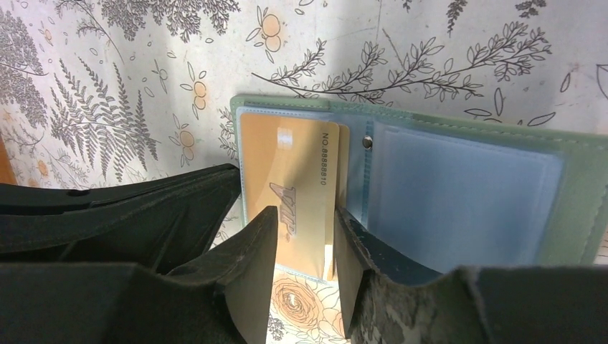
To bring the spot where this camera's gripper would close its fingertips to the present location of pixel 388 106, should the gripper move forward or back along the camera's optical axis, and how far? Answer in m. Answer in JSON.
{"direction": "back", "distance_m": 0.019}

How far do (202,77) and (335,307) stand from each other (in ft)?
0.509

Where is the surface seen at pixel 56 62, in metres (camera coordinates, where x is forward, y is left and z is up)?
(0.247, 0.202, 0.091)

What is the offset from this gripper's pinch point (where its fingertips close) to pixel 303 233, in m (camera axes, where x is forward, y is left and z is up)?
(0.012, 0.001, -0.012)

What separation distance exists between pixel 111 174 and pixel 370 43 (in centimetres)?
24.3

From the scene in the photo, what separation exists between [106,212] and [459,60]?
161mm

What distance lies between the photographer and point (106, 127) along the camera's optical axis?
0.242 m

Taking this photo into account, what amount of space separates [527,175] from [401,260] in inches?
2.55

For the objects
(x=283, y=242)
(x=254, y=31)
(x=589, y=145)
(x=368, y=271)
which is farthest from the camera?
(x=283, y=242)

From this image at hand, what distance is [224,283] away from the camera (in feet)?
0.201

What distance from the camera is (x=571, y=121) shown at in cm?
10.2

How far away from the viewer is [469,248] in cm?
12.8

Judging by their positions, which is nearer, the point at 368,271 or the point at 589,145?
the point at 368,271

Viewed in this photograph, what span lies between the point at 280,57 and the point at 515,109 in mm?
100

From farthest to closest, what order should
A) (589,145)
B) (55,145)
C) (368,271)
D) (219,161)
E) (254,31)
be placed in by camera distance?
(55,145), (219,161), (254,31), (589,145), (368,271)

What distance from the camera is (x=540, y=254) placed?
0.389 ft

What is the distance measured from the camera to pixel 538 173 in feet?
0.359

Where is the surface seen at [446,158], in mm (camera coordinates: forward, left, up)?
(120, -54, 7)

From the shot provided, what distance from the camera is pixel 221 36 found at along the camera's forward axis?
0.524ft

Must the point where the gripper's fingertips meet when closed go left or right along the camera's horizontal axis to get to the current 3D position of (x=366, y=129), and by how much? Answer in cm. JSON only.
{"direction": "right", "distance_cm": 2.7}

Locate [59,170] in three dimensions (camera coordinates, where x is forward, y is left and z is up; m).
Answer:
(0.312, 0.251, 0.005)

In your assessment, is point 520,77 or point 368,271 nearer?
point 368,271

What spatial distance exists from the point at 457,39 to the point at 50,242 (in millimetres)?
171

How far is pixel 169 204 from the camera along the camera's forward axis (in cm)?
15.4

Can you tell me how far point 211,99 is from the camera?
0.178 meters

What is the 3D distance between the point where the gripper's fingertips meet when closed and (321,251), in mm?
25

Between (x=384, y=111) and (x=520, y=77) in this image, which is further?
(x=384, y=111)
